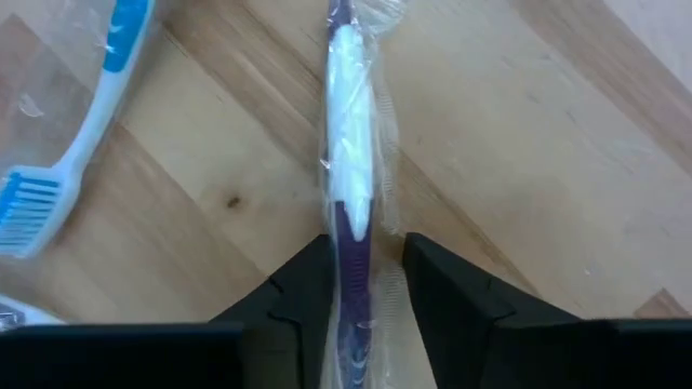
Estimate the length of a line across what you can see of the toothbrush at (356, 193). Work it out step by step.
True span: about 1.2 cm
Edge pixels: (329, 194), (373, 193)
Apparent span = sqrt((373 - 329)^2 + (194 - 193)^2) = 44 px
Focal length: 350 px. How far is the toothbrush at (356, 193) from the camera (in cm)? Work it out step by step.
Distance from the camera = focal length * true span / apparent span = 350 * 1.2 / 44 = 9.5 cm
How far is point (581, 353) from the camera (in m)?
0.04
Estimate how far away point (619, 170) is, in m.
0.10
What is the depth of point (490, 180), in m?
0.10
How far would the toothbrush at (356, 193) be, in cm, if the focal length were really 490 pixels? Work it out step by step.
Distance from the camera = focal length * true span / apparent span = 490 * 1.2 / 44 = 13.4 cm
